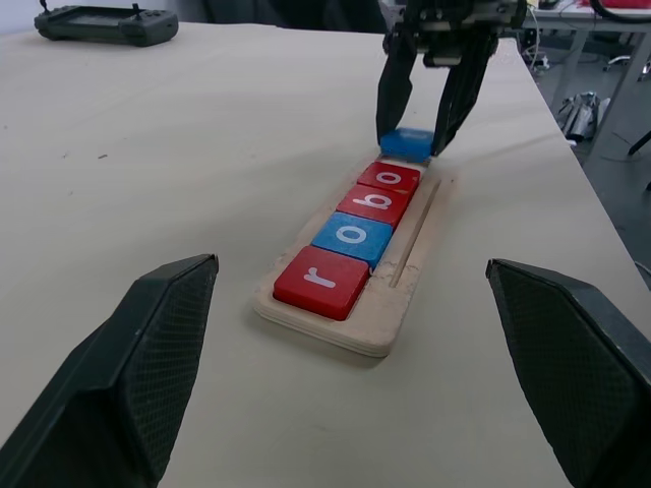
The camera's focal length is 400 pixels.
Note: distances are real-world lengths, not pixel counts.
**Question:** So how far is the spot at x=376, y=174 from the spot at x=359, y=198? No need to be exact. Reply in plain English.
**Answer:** 0.03 m

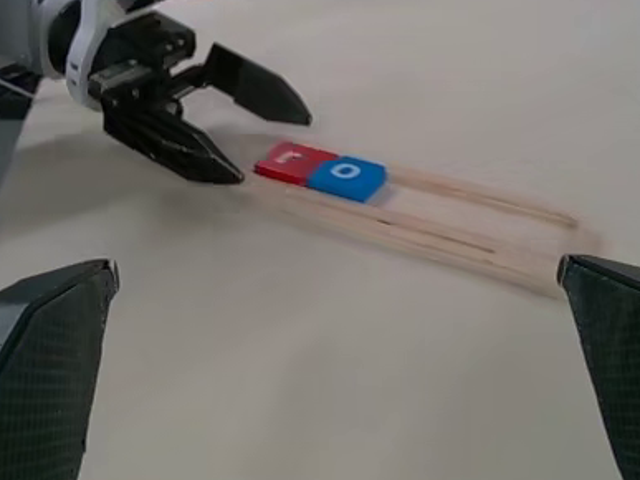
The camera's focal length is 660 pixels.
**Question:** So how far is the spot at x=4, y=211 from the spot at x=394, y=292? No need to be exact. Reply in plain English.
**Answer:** 0.20 m

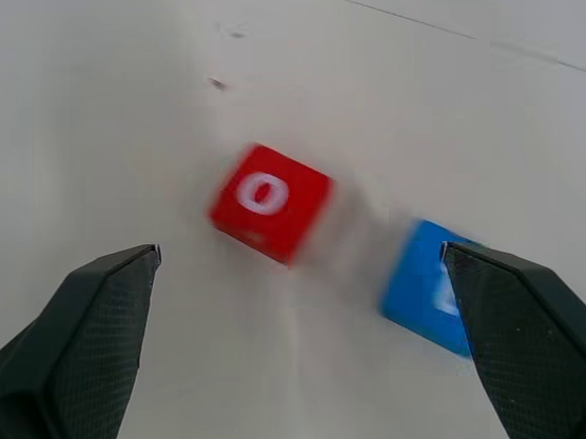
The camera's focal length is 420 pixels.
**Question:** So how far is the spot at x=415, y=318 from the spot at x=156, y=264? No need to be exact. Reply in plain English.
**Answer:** 0.08 m

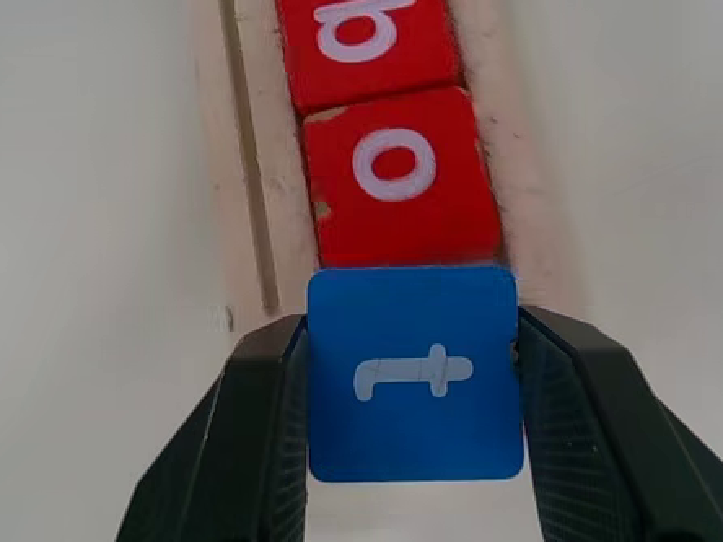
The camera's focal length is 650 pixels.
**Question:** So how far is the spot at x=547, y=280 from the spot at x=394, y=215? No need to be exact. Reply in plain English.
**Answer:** 0.03 m

